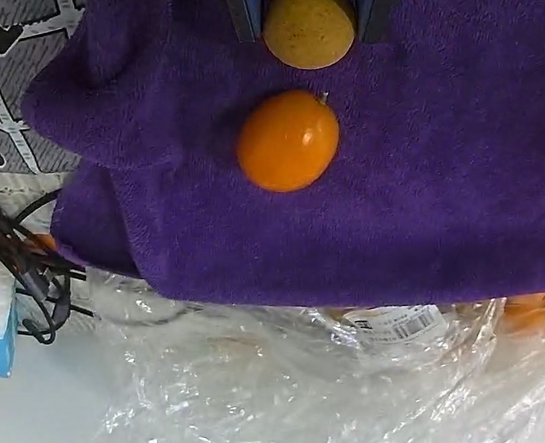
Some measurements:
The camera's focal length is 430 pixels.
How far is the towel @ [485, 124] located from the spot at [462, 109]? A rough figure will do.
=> 15 mm
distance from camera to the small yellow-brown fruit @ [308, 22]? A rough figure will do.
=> 100 mm
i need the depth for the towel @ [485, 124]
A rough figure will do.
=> 155 mm
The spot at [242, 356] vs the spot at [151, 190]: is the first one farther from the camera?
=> Yep
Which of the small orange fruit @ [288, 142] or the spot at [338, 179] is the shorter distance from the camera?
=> The small orange fruit @ [288, 142]
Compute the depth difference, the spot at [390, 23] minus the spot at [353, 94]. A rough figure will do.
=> -22 mm
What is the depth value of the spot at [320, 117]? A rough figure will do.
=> 136 mm
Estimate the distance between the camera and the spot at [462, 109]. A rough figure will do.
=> 149 mm
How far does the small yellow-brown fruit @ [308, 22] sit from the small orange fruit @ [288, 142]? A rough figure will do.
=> 42 mm
